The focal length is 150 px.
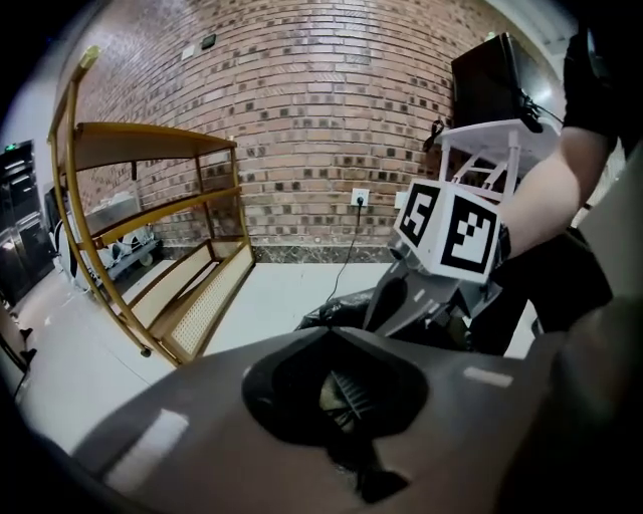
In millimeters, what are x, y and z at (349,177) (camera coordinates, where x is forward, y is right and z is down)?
(695, 115, -384)

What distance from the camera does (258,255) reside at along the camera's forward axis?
0.88 meters

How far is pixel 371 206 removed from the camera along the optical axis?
766 millimetres

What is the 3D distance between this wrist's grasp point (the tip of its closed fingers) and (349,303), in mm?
145

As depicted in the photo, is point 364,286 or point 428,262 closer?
point 428,262

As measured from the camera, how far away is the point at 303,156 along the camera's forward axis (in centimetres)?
64.2

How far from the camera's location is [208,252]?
0.78m

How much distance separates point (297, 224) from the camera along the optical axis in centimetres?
81.0

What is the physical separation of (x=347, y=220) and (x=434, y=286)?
0.72m

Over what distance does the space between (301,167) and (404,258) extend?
27.52 inches

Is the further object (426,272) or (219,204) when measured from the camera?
(219,204)

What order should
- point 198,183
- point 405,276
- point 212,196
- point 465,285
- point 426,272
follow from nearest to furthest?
point 465,285, point 426,272, point 405,276, point 212,196, point 198,183

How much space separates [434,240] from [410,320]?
0.08 meters

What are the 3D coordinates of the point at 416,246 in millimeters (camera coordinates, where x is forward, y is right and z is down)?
(115, 75, -7)

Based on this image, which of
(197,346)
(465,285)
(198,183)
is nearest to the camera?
(465,285)

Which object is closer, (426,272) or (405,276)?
(426,272)

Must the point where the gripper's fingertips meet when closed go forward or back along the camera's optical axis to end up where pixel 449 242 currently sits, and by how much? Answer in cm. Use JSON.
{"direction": "back", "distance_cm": 2.2}

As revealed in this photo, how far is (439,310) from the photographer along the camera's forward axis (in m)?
0.11

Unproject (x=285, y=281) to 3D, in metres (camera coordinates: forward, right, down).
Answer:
(0.757, -0.205, 0.137)

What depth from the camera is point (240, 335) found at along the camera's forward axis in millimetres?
472

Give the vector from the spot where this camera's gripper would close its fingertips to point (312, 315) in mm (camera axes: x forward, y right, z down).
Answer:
(119, -28, 42)

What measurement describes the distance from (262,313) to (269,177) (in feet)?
2.10

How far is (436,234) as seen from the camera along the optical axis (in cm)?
9.1

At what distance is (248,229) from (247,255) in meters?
0.16

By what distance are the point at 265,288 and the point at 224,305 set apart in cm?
20.9

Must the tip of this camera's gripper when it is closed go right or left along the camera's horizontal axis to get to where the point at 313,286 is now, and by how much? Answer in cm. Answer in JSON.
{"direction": "left", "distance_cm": 6.6}

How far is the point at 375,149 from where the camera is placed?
2.050ft
